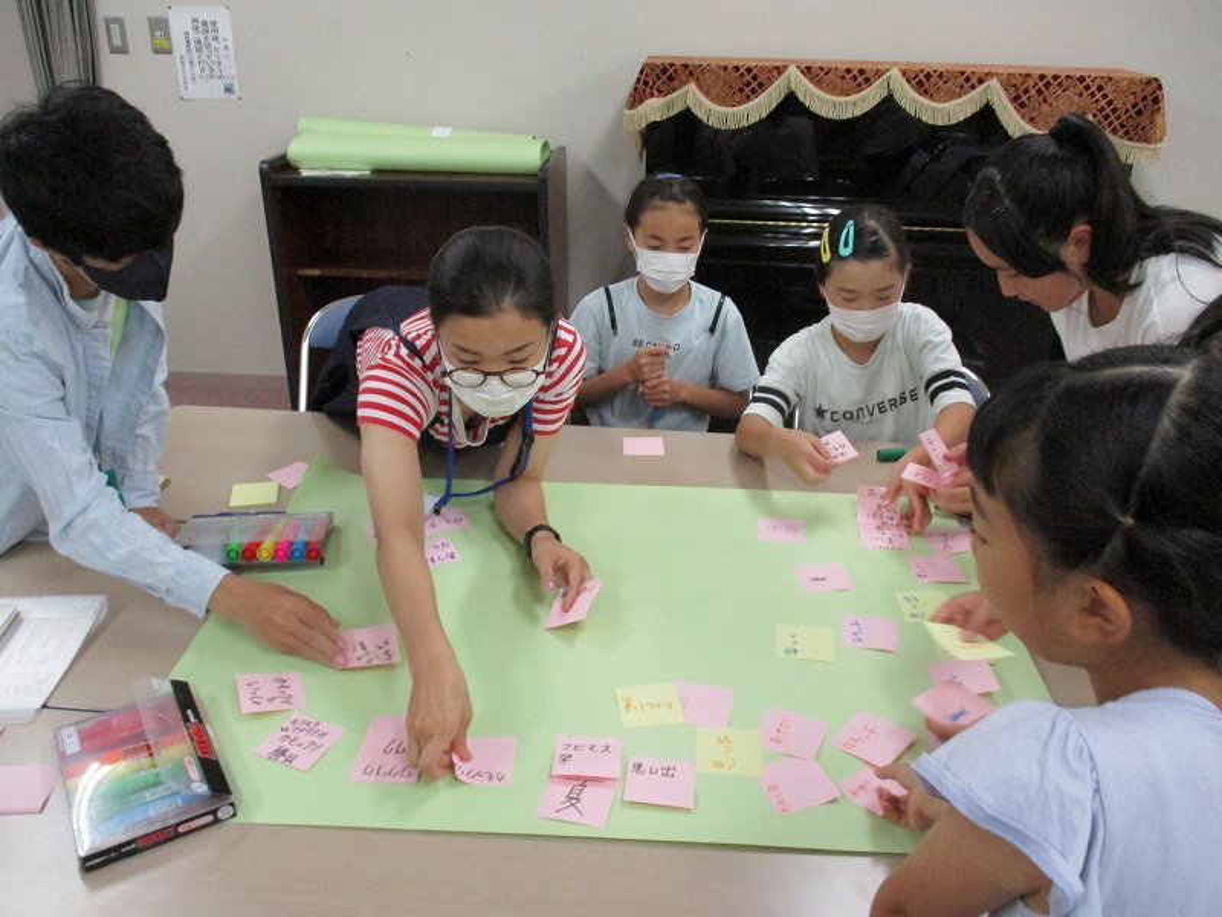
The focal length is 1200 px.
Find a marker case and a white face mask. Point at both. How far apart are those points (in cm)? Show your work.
Marker case: pixel (258, 538), depth ≈ 160.9 cm
White face mask: pixel (495, 393), depth ≈ 156.9 cm
Offset across the image ≈ 37.5 cm
Depth offset = 160.9 − 156.9 = 4.0 cm
Distance = √(offset across the image² + depth offset²) = √(37.5² + 4.0²) = 37.7 cm
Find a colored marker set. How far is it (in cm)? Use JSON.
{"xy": [141, 777], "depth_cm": 125.1}
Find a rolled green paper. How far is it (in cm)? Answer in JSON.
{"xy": [417, 153], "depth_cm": 309.2}
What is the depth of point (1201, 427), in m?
0.988
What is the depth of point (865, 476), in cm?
185.5
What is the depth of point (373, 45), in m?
3.223
